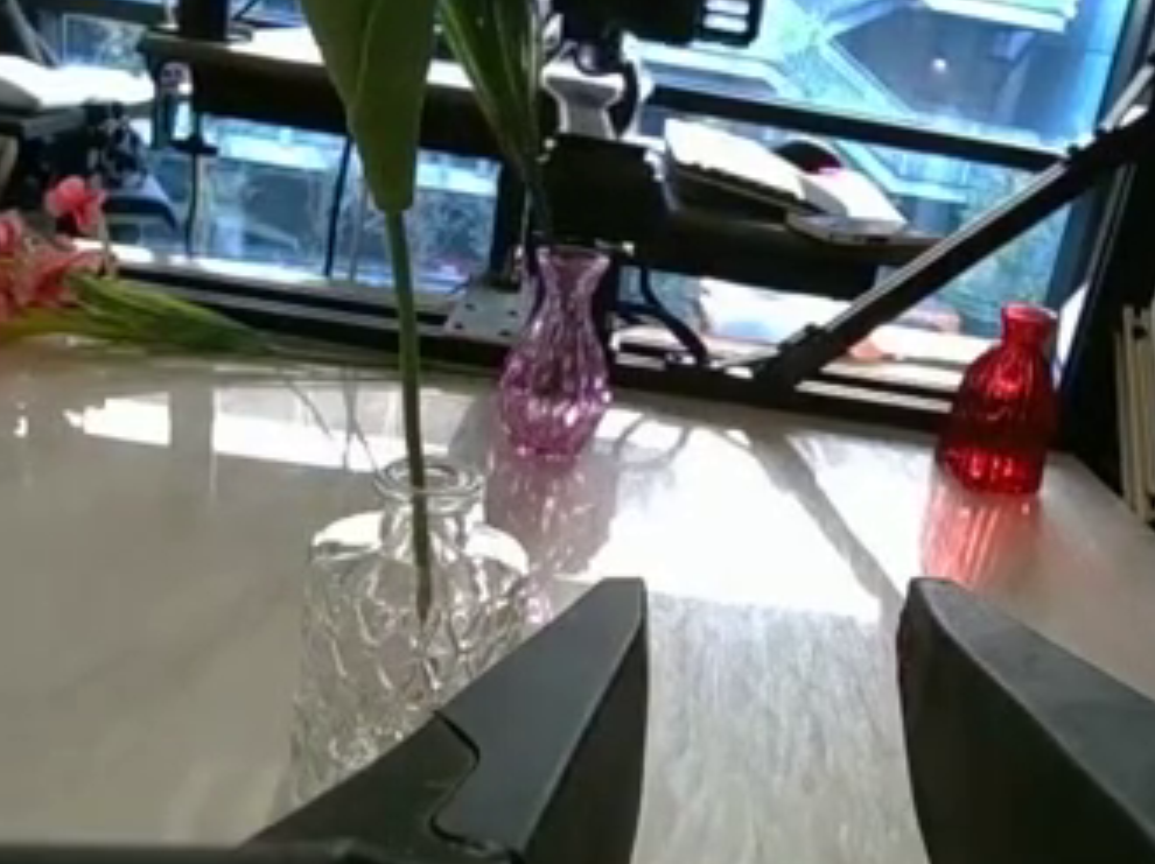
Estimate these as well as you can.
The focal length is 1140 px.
where is the purple vase at pixel (561,365) relative to the small red vase at pixel (995,438) in camera left/right, up/down, forward/back terms? 26.3 centimeters to the left, 4.1 centimeters up, 9.4 centimeters back
Check this for me: is the small red vase at pixel (995,438) narrower than 10 centimeters? yes
